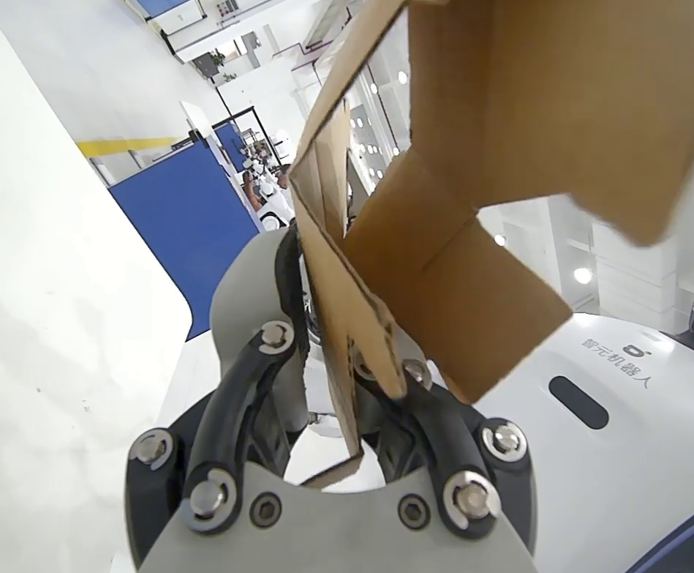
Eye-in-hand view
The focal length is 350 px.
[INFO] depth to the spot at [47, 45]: 205cm
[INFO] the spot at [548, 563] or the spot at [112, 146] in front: the spot at [548, 563]
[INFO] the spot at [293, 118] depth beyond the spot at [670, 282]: 241cm
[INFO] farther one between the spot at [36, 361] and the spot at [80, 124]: the spot at [80, 124]
